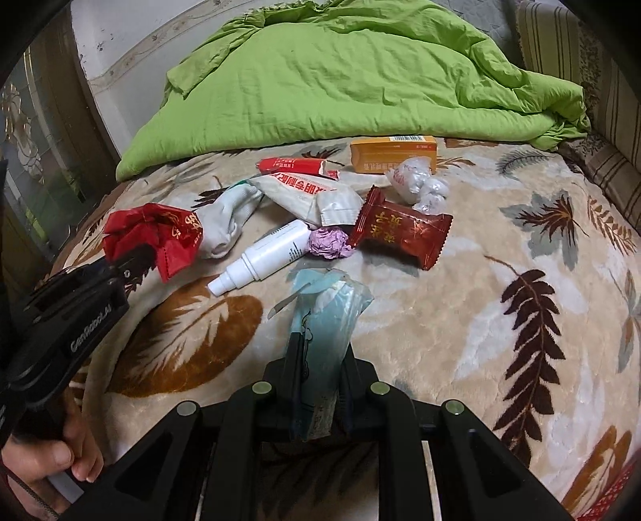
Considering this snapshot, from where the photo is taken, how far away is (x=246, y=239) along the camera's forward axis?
24.4 centimetres

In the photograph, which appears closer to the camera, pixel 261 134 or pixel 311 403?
pixel 311 403

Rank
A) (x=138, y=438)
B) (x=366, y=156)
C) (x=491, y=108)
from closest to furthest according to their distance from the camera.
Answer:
(x=138, y=438) → (x=366, y=156) → (x=491, y=108)

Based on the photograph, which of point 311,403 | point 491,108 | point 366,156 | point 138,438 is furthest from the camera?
point 491,108

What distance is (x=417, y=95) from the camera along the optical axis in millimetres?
369

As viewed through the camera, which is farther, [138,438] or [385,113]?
[385,113]

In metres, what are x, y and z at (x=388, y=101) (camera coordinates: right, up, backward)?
(0.137, 0.336, -0.369)

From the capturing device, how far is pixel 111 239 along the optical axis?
0.131m

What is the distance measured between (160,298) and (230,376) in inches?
4.86

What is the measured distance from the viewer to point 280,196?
210 millimetres

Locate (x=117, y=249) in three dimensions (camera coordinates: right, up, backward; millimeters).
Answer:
(-145, 20, -135)

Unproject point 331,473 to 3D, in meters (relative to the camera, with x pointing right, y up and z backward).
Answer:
(0.008, -0.102, -0.097)

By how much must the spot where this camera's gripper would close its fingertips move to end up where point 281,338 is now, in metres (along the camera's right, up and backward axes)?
(-0.025, -0.004, -0.029)

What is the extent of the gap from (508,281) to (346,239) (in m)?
0.140

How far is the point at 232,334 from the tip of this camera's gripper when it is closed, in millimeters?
73

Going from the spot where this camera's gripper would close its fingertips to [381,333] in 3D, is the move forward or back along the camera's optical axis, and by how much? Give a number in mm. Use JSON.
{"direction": "forward", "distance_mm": 20}

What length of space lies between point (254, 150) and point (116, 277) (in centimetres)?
41.5

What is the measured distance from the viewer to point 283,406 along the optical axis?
0.229 feet

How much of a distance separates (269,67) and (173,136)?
0.270m

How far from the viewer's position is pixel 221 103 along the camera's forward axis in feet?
1.344

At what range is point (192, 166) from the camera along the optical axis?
0.436 meters

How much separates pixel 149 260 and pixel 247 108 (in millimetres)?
418

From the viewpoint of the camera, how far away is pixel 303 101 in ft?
1.293

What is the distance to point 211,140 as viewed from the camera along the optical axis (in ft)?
1.413

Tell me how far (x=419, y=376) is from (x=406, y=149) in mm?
240

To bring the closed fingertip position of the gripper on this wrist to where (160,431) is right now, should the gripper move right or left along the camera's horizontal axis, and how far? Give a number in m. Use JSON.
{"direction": "left", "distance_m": 0.046}
